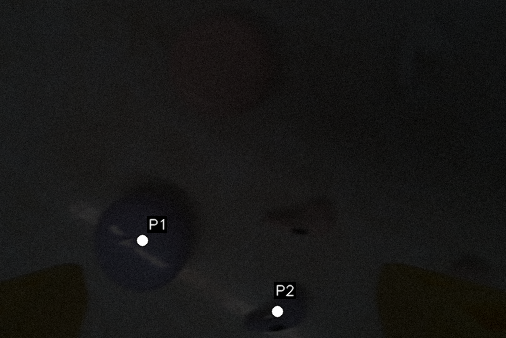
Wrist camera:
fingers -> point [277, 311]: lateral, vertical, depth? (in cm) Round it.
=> 2 right; 8 down; 6 forward
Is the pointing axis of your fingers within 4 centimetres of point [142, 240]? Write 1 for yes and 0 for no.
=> 0
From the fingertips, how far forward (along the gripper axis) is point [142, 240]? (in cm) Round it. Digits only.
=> 7
